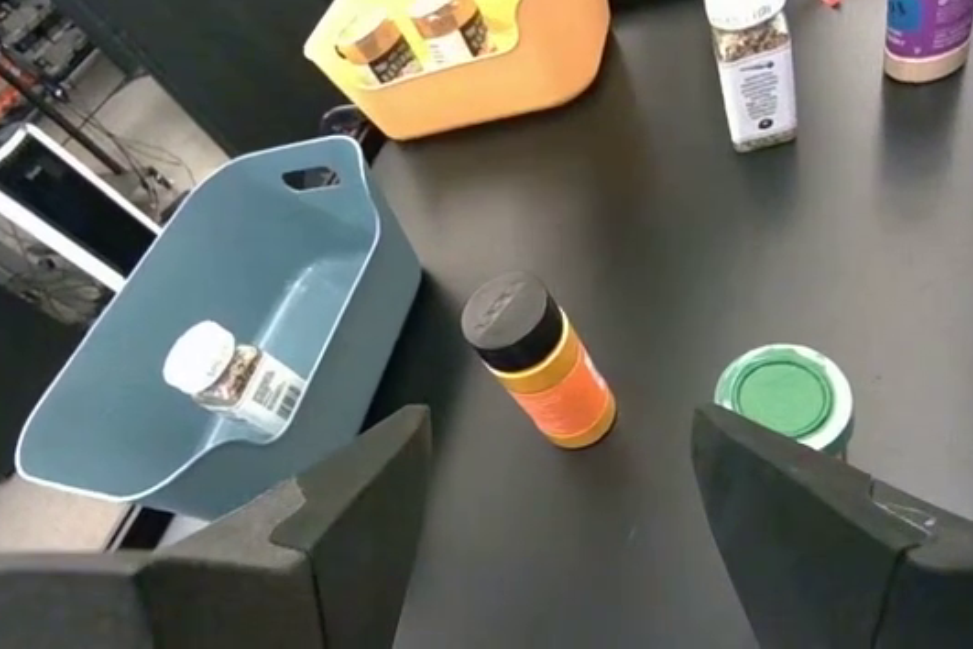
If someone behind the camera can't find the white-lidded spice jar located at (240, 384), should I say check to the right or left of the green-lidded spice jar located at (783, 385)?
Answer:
Left.
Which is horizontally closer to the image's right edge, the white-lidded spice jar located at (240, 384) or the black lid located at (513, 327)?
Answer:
The black lid.
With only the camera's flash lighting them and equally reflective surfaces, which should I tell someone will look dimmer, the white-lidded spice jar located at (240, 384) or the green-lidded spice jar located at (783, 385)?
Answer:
The white-lidded spice jar.
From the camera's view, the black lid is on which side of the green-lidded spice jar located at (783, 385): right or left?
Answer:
Left.
